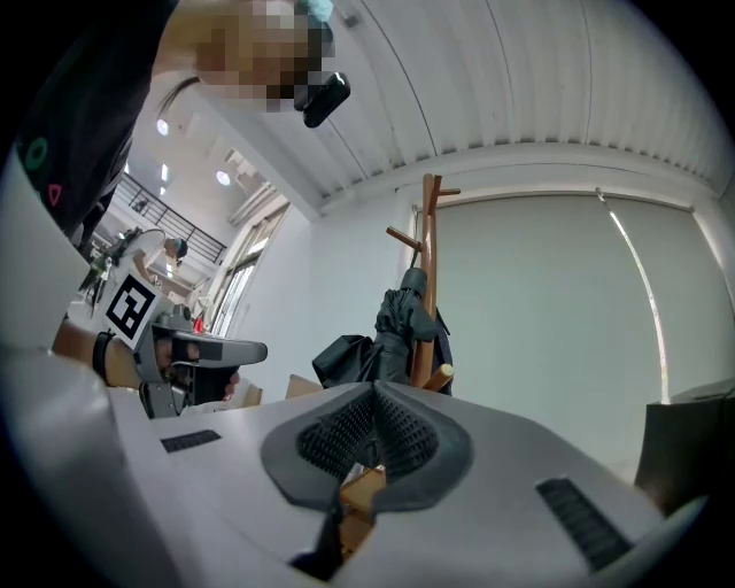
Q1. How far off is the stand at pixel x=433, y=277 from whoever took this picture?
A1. 0.32 m

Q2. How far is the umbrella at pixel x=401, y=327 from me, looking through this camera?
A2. 0.23 m

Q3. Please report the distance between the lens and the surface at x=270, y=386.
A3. 1.32 m

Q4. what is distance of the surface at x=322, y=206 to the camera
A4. 1.97 m

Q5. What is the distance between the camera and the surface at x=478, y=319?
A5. 0.95 m

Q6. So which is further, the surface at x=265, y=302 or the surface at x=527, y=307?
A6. the surface at x=265, y=302

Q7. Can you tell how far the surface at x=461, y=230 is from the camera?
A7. 1.26 m

